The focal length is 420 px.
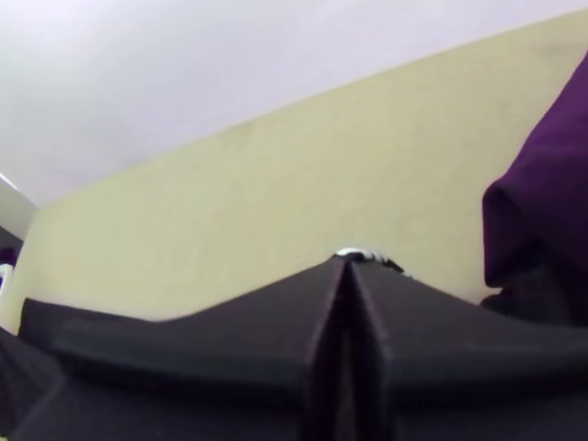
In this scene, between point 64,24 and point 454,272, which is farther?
point 64,24

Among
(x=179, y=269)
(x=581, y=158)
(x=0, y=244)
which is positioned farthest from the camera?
(x=0, y=244)

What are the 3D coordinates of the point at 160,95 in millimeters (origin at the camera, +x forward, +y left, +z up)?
(581, 202, 179)

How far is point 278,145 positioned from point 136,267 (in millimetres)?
196

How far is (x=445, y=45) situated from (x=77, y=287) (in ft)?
1.737

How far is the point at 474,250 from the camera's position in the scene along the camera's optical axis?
22.0 centimetres

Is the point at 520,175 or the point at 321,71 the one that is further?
the point at 321,71

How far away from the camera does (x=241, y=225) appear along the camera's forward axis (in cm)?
34.8

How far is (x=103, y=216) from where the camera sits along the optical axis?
0.520 m

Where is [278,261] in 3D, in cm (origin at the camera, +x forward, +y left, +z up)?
(30.4, 1.1, -3.0)

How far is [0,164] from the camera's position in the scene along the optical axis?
36.37 inches

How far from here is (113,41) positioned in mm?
504

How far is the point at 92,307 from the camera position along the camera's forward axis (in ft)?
1.405

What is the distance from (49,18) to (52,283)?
0.377 metres

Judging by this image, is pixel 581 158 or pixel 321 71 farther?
pixel 321 71

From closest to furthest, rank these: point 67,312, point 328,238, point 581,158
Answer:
point 581,158 < point 328,238 < point 67,312

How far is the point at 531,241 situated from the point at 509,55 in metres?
0.188

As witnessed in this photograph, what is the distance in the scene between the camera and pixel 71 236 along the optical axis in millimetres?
562

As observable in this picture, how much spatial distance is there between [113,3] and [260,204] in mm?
346

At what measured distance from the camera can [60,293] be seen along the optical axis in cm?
50.2

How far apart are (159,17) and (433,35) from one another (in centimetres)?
33.3

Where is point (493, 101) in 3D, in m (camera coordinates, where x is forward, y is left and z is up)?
(0.256, -0.137, 0.080)

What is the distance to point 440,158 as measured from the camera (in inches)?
10.30
